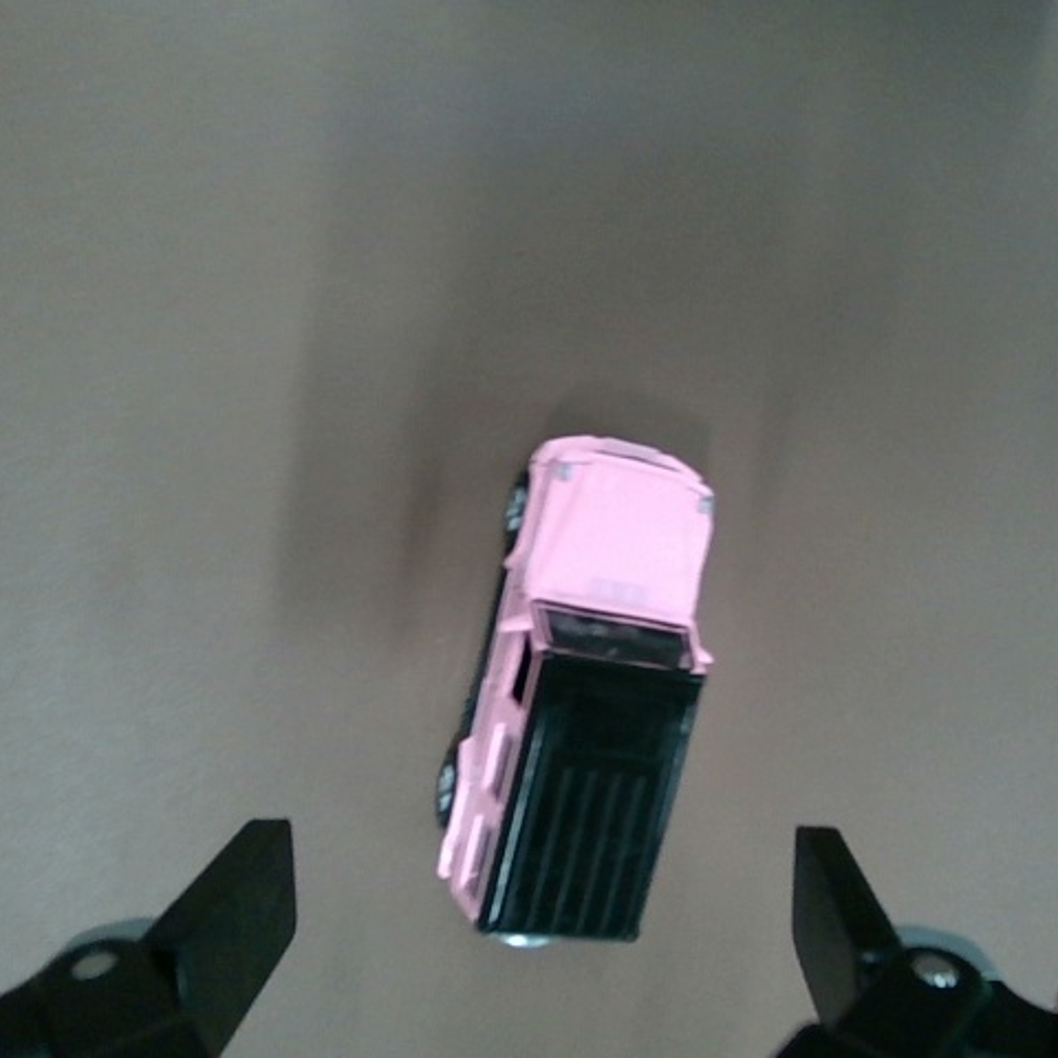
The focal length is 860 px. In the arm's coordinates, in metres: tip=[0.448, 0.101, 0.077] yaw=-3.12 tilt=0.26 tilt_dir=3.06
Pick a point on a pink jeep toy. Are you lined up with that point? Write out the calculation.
Pink jeep toy: at (585, 706)
Spot straight below the gripper: (518, 767)
Error right in the image ≈ 0.015 m
Error up in the image ≈ 0.014 m
Image right, in the arm's axes = (cos(yaw), sin(yaw)) = (cos(-3.12), sin(-3.12)) = (-1.000, -0.022)
Image up, in the arm's axes = (-sin(yaw), cos(yaw)) = (0.022, -1.000)
Move = error right × image right + error up × image up = 0.015 × (-1.000, -0.022) + 0.014 × (0.022, -1.000) = (-0.015, -0.014) m
New position = tip + move = (0.448, 0.101) + (-0.015, -0.014) = (0.433, 0.087) m
Length of the move = √((-0.015)² + (-0.014)²) = 0.021 m
Lined up (within 0.02 m)? 0.021 ≥ 0.02, so no
